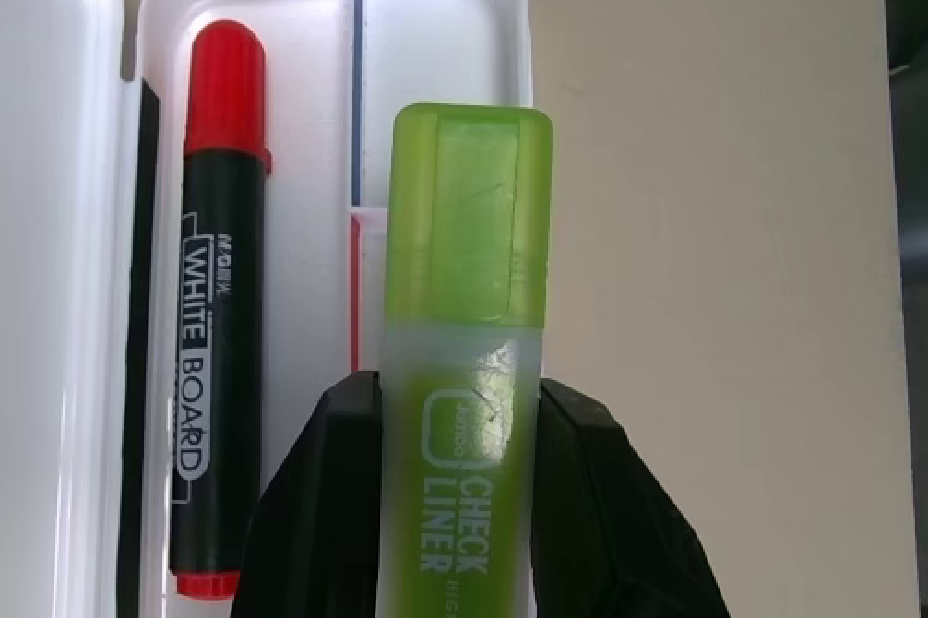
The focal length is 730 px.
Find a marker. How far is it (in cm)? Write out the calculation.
Pixel: (227, 159)
Opposite edges: (212, 599), (231, 21)
Size in the image = sqrt((231 - 212)^2 + (599 - 21)^2) = 578 px
Real size: about 12.5 cm
Depth = focal length * real size / size in the image = 730 * 12.5 / 578 = 15.8 cm
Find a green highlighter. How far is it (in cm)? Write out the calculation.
Pixel: (469, 168)
Opposite edges: (383, 389), (536, 398)
Size in the image = sqrt((536 - 383)^2 + (398 - 389)^2) = 153 px
Real size: about 2.3 cm
Depth = focal length * real size / size in the image = 730 * 2.3 / 153 = 11.0 cm
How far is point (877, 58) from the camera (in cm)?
15.5
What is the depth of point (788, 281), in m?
0.152
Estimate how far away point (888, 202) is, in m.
0.151
